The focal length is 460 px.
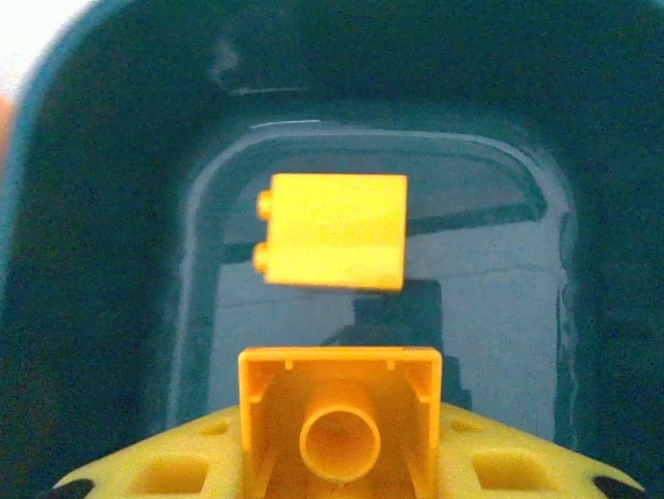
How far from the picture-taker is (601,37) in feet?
0.334

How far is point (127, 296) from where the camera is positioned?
14.4 centimetres

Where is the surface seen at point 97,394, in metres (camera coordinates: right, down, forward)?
(-0.069, 0.043, 0.132)

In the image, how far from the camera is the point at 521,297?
147 millimetres

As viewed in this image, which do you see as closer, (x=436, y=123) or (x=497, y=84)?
(x=497, y=84)

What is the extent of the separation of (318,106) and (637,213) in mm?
100

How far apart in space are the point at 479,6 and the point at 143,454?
11.4 cm

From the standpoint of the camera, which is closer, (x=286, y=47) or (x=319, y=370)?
(x=319, y=370)

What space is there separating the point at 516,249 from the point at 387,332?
0.050 metres

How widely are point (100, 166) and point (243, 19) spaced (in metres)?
0.055

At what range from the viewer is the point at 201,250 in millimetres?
163

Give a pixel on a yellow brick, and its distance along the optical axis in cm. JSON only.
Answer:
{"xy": [340, 430], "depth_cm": 7.9}

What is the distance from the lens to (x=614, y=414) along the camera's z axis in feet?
0.409

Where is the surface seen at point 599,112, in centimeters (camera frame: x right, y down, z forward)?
(6.9, -3.5, 11.7)

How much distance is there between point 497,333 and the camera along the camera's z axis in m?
0.147

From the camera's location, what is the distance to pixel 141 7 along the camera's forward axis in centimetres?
10.8

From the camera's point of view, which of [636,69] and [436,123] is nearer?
[636,69]

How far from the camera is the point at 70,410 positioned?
12.2 cm
